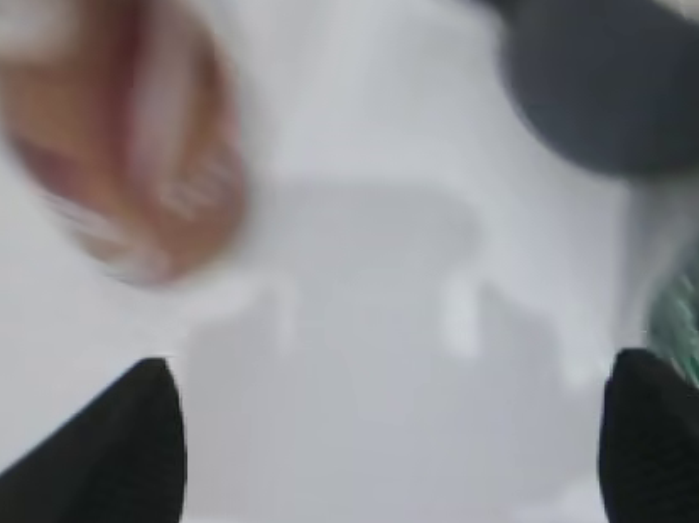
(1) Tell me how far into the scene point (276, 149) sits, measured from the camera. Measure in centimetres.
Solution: 20.5 cm
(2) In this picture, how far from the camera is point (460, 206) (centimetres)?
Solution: 20.4 cm
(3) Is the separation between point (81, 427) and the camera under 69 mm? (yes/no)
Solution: no
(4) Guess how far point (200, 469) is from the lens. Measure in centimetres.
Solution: 18.7 cm
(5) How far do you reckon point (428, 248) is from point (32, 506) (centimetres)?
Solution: 12.9 cm
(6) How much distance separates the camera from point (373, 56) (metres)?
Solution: 0.213 m
